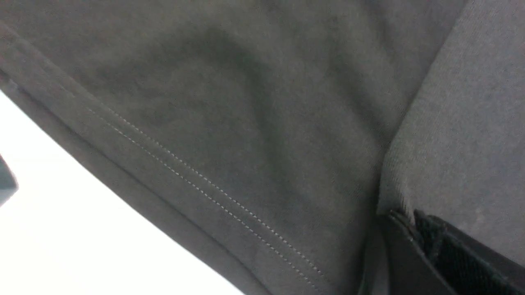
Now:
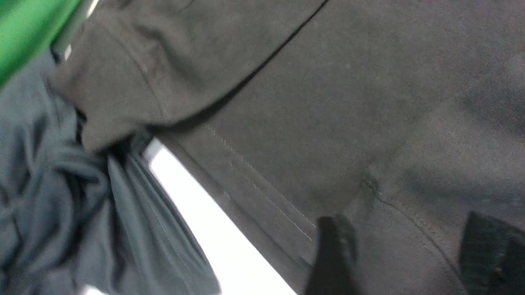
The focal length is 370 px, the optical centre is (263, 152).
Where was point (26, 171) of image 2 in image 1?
out of view
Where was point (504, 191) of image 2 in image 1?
[254, 55]
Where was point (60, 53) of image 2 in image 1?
out of view
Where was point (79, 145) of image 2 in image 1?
out of view
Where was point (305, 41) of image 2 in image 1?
out of view
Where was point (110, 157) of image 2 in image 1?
out of view
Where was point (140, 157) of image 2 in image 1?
out of view
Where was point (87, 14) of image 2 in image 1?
out of view
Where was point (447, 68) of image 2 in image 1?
out of view
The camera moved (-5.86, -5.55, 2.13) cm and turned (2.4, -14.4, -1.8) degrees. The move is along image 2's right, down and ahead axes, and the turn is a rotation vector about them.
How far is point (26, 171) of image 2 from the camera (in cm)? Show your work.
Match in image 1: out of view, so can't triangulate
Estimated depth ≈ 22.3 cm
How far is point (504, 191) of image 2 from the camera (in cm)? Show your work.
Match in image 1: (254, 55)
Lens distortion: small
Without the rotation = (254, 55) rotated by (-2.4, 14.4, 1.8) degrees = (351, 70)
Shift in x = 351 - 504 = -153 px
Pixels from centre = 351 - 263 = 88 px
Depth = (focal length · move right - pixels from centre · move ahead) / shift = (370 · (-5.86) - 88 · 2.13) / (-153) = (-2168.2 - 187.44) / (-153) = -2355.64 / (-153) = 15.4 cm
